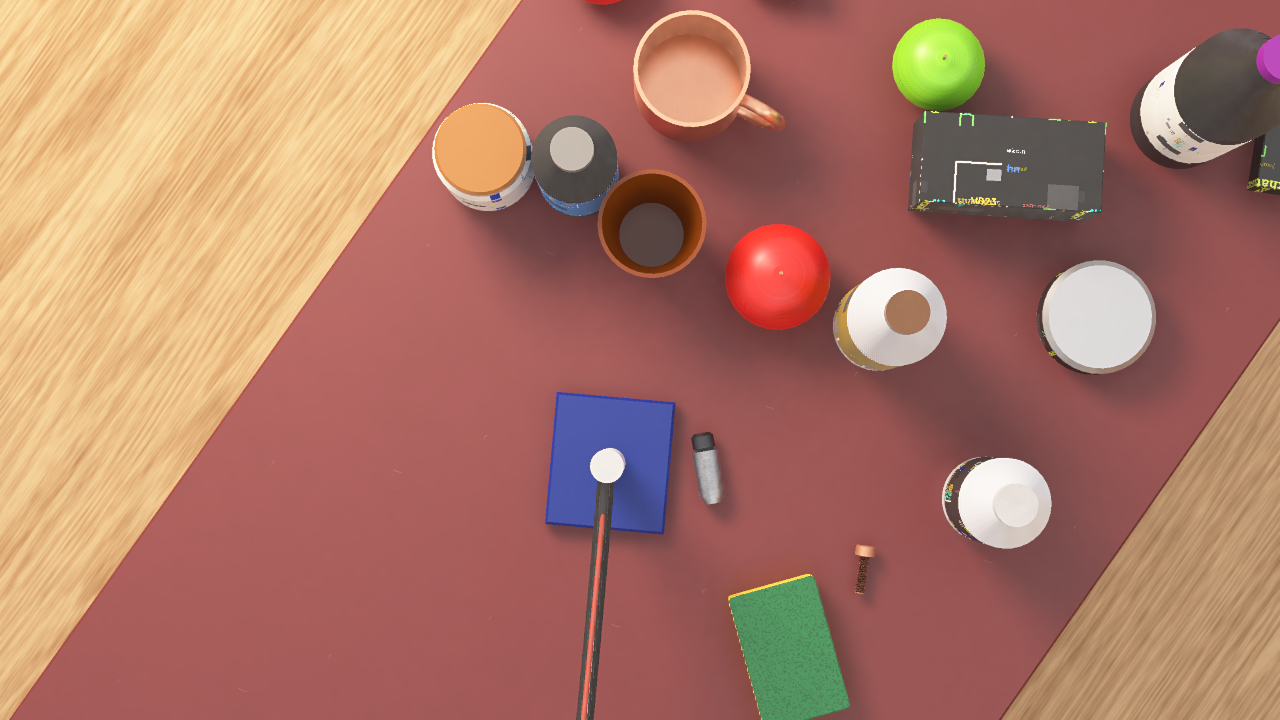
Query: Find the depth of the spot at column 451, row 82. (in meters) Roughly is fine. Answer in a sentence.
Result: I'd estimate 2.4 metres.
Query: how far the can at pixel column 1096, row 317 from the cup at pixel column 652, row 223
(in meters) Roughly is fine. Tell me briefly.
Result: Around 0.3 metres, point to point.
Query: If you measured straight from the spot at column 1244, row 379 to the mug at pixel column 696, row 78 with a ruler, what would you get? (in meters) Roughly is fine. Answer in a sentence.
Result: That's roughly 0.9 metres.
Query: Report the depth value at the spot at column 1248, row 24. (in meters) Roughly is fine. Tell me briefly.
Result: 1.8 metres.
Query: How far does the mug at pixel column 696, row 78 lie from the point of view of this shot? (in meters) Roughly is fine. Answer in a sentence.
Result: That's 1.8 metres.
